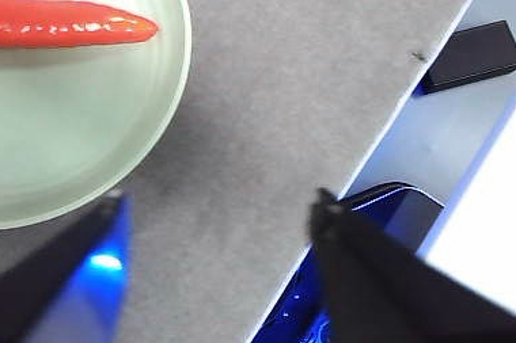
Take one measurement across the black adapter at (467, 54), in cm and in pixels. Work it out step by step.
True size ≈ 9.3 cm
Edge pixels: (461, 31), (474, 81)
Size in the image = √((474 − 461)² + (81 − 31)²) = 52 px
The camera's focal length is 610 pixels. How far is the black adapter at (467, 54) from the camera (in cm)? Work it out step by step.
Depth = focal length × true size / size in the image = 610 × 9.3 / 52 = 109.1 cm
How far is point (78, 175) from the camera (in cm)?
33.3
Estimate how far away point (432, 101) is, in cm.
112.2
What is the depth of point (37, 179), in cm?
33.4
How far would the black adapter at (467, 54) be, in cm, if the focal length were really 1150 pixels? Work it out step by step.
Depth = focal length × true size / size in the image = 1150 × 9.3 / 52 = 205.7 cm
